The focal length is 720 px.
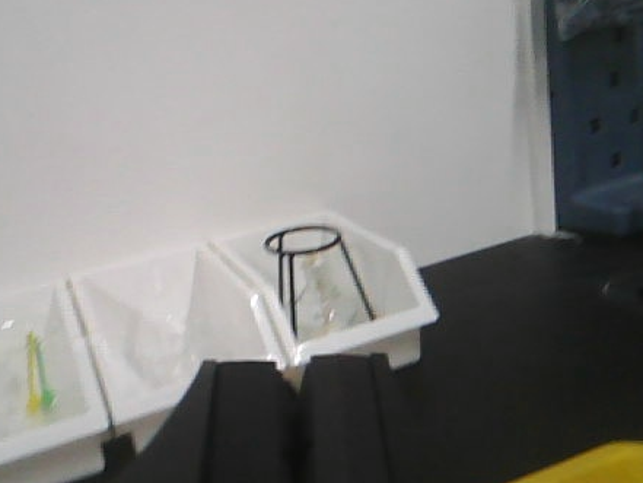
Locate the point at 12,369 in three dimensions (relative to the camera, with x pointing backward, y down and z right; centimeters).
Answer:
(-71.2, 12.8, -30.8)

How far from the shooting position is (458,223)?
0.972m

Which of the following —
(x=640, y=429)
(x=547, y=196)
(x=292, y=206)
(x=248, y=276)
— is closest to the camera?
(x=640, y=429)

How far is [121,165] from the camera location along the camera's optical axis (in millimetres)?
764

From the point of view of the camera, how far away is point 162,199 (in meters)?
0.793

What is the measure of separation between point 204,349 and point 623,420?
0.409 metres

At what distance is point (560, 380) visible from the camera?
0.672 meters

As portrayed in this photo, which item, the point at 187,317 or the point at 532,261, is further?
the point at 532,261

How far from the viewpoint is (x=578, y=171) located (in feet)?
3.267

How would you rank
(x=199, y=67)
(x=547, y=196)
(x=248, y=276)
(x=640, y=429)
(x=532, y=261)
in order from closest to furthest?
1. (x=640, y=429)
2. (x=248, y=276)
3. (x=199, y=67)
4. (x=532, y=261)
5. (x=547, y=196)

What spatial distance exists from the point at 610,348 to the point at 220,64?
0.492 metres

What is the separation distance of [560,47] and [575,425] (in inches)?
20.49

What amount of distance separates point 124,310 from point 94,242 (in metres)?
0.082

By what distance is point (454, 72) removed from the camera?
90.9 centimetres

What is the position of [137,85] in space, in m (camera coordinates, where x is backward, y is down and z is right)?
(-0.750, -0.164, -0.193)

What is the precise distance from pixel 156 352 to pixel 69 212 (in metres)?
0.179

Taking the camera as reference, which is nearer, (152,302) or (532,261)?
(152,302)

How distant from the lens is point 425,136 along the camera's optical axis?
916 mm

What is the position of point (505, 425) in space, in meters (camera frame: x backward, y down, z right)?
(-0.615, 0.154, 0.153)

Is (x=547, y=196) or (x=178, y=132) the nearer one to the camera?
(x=178, y=132)

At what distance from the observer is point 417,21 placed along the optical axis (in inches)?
34.28

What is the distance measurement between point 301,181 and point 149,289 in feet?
0.715

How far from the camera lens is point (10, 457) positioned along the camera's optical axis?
55.6cm
